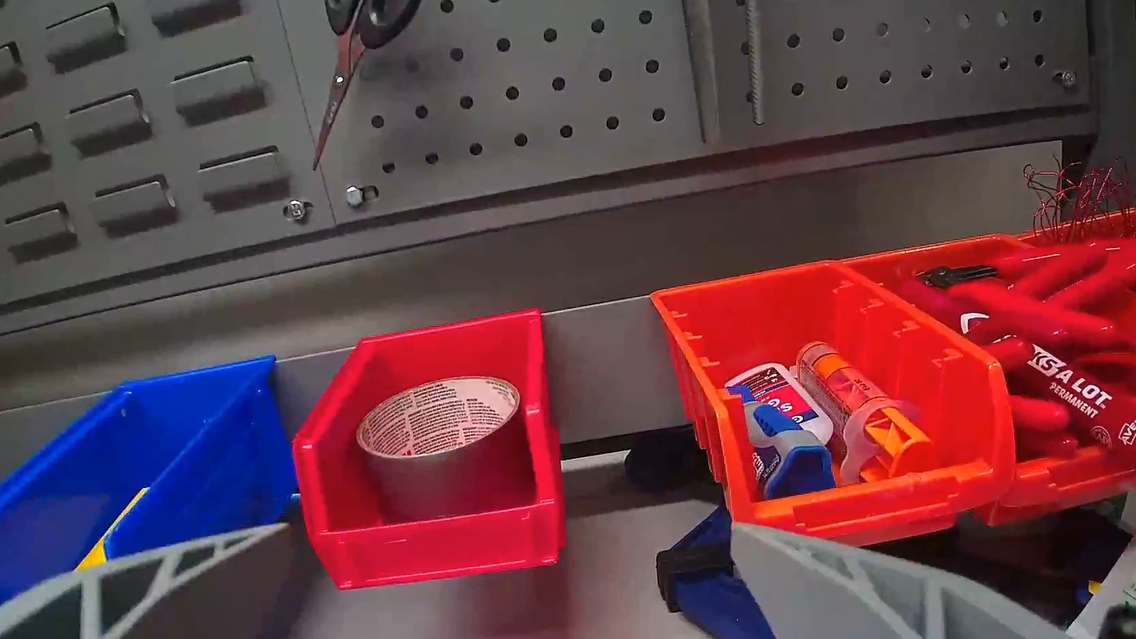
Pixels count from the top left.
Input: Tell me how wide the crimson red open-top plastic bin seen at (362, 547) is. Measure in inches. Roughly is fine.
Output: 4 in
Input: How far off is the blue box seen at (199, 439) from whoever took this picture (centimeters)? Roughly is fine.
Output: 29 cm
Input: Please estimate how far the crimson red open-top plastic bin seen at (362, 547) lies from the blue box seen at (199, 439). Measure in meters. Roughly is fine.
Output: 0.09 m
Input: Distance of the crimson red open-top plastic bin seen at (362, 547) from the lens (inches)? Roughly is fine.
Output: 10 in
